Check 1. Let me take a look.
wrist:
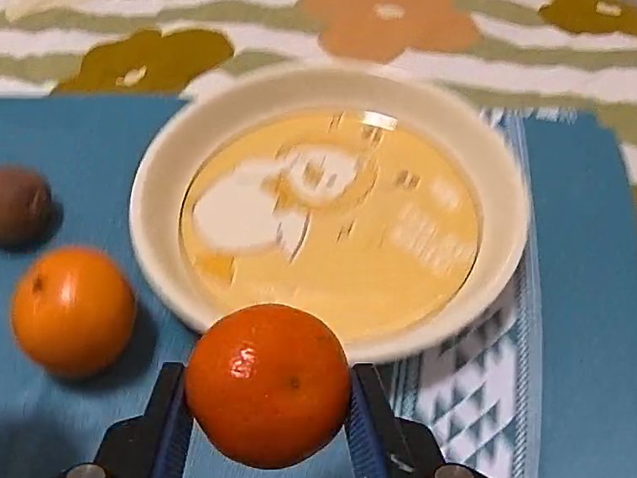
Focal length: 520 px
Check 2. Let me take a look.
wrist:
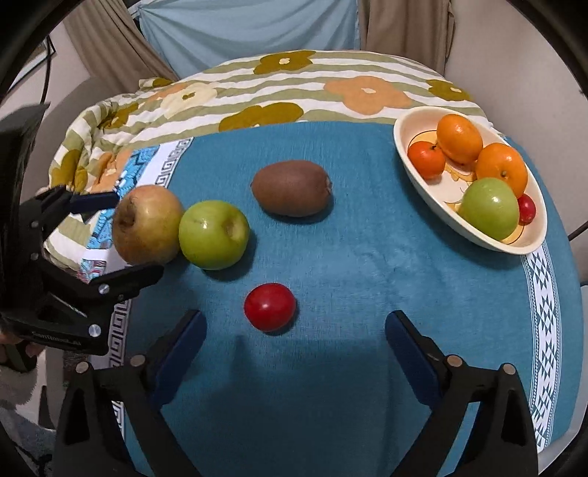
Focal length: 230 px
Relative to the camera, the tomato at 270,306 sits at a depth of 13.5 cm.
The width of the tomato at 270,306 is 3.3 cm.
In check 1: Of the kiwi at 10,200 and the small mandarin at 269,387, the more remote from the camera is the kiwi.
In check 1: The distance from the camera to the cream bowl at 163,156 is 27.8 cm.
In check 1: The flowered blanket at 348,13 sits 74.4 cm from the camera.
